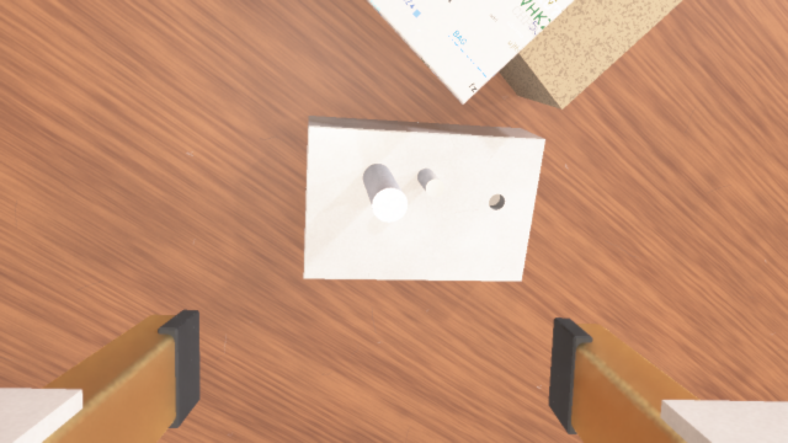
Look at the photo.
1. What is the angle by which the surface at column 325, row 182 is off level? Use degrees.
~0°.
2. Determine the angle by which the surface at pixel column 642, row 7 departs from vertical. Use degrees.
~90°.
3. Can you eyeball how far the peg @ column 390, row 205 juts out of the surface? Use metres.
~0.036 m.
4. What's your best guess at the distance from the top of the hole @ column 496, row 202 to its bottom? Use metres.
~0.006 m.
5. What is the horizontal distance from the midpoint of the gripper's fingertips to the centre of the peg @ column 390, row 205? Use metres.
~0.036 m.
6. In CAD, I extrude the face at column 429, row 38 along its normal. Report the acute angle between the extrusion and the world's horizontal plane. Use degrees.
~70°.
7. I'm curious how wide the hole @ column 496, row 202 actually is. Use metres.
~0.007 m.
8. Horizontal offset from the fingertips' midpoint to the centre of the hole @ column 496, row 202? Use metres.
~0.061 m.
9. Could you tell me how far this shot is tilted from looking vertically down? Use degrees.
~21°.
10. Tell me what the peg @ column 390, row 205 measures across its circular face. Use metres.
~0.011 m.
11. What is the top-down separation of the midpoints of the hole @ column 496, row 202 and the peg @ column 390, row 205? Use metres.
~0.050 m.
